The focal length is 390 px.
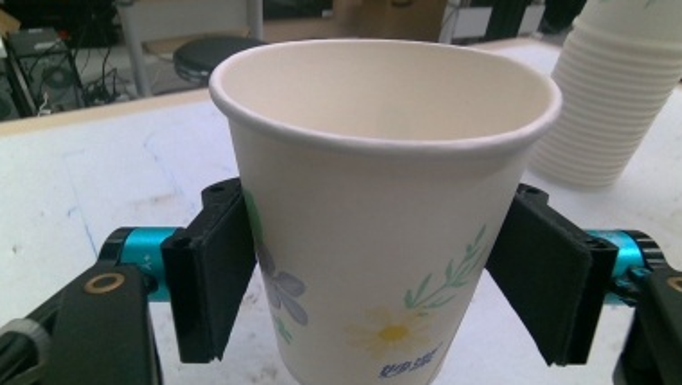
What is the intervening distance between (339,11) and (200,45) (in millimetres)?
1853

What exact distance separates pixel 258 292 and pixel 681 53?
0.908ft

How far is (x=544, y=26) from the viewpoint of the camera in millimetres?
3634

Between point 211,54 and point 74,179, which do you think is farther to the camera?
point 211,54

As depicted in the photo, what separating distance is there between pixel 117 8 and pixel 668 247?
5.806 feet

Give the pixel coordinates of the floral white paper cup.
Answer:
[376,220]

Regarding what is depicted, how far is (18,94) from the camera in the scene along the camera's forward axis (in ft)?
3.809

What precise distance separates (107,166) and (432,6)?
8.717 feet

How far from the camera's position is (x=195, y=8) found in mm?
1680

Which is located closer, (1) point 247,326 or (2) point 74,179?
(1) point 247,326

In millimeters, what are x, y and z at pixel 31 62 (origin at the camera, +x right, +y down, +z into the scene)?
(-991, -417, 1233)

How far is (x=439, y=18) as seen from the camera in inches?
102.78

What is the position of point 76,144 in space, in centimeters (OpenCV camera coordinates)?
(-19.2, -3.5, 27.9)

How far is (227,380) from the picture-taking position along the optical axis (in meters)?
0.152

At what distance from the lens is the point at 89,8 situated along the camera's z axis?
201.3cm

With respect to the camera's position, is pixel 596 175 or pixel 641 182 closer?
pixel 596 175

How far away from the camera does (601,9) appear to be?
0.242m

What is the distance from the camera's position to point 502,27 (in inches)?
53.25
